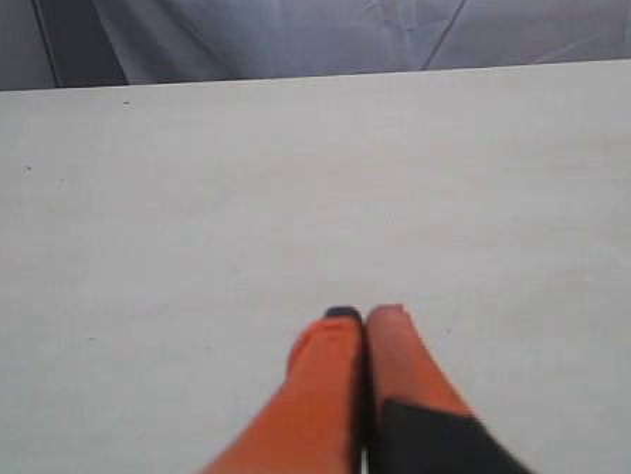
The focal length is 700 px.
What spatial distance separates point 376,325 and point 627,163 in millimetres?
467

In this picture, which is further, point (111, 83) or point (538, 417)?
point (111, 83)

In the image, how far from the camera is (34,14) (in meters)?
0.893

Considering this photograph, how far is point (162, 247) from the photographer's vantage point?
18.23 inches

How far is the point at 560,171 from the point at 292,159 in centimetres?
20.5

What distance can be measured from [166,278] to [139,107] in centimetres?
26.0

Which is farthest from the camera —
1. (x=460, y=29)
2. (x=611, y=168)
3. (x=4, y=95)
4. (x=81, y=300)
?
(x=460, y=29)

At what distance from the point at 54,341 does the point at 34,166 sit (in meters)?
0.210

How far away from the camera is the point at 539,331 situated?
0.378 m

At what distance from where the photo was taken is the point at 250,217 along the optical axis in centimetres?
48.6

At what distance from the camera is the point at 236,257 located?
0.450m

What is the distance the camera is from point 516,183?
500 mm

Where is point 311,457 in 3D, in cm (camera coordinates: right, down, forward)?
(0.0, 2.3, 7.6)

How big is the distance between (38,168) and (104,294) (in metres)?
0.180

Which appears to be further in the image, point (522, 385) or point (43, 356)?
point (43, 356)

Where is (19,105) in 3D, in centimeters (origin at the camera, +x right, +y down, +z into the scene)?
(-27.2, -12.2, 65.8)

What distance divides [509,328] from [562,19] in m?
0.539

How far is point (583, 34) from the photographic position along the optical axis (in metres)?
0.798

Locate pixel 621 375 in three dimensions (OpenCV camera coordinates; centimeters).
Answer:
(15.2, 6.8, 34.9)

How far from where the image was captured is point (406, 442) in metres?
0.079

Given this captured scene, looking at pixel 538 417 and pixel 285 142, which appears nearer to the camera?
pixel 538 417

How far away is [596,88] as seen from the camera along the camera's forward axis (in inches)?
24.63

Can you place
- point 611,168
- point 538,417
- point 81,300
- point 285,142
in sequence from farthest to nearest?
point 285,142 > point 611,168 > point 81,300 > point 538,417
